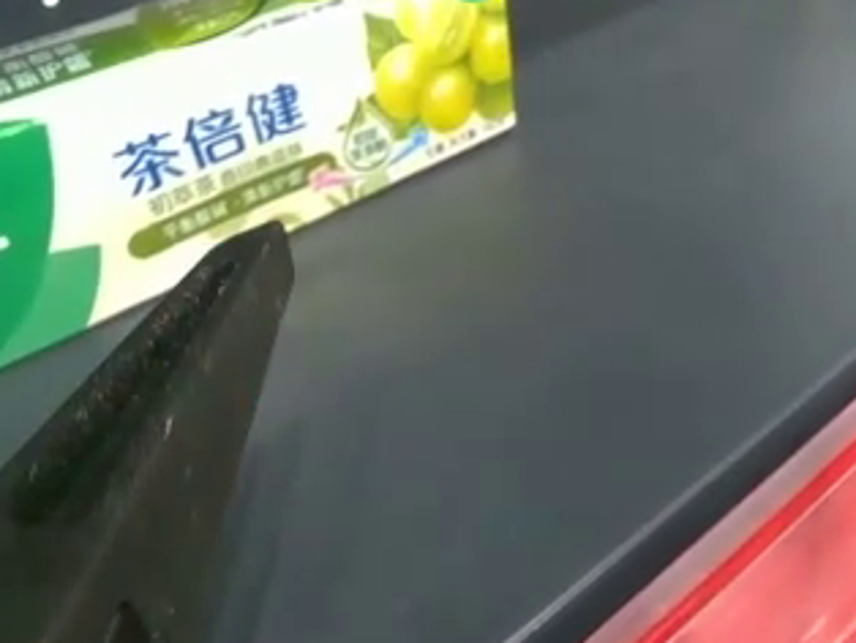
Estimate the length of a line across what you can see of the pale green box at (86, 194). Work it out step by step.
True size ≈ 6.2 cm
Edges: (30, 42), (128, 308)
Apparent size = √((128 − 30)² + (308 − 42)²) = 283 px
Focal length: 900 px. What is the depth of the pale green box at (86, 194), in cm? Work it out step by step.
Depth = focal length × true size / apparent size = 900 × 6.2 / 283 = 19.7 cm
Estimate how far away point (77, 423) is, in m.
0.087
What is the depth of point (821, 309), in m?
0.206
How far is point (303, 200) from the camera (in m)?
0.232
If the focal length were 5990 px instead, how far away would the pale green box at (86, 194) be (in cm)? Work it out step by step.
Depth = focal length × true size / apparent size = 5990 × 6.2 / 283 = 131.2 cm
